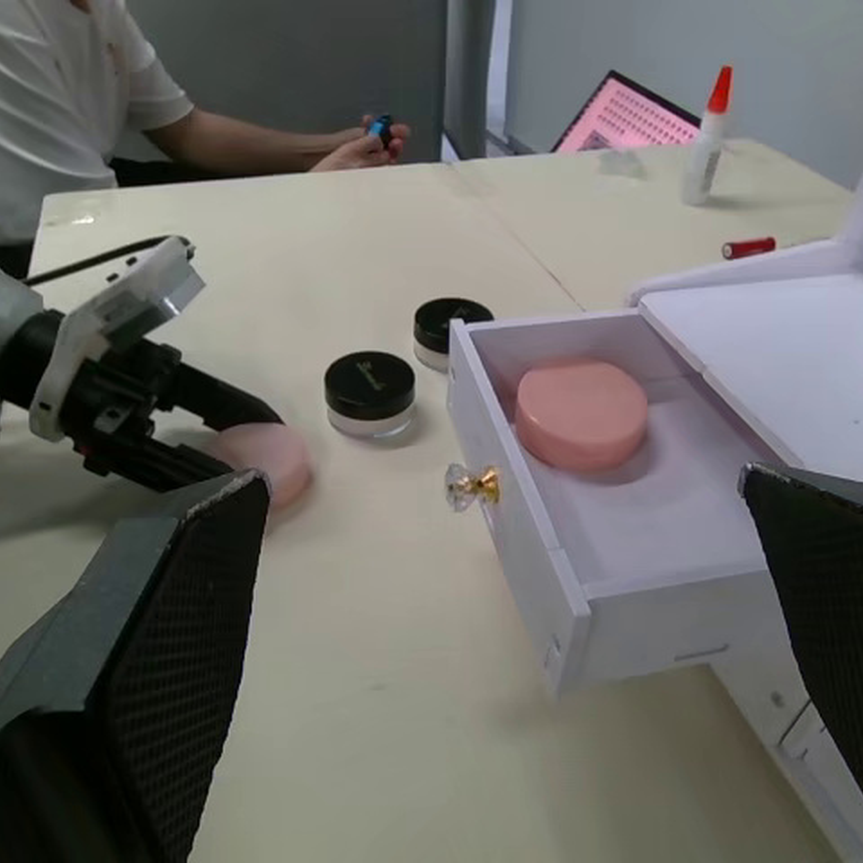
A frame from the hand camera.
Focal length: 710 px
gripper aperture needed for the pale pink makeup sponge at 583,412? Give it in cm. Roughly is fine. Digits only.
5
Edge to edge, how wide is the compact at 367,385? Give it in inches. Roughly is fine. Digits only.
2
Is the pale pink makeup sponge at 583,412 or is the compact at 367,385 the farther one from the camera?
compact
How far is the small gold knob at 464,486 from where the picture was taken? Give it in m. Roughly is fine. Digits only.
0.26
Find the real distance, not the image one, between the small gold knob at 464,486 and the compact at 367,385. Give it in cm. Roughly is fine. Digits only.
18
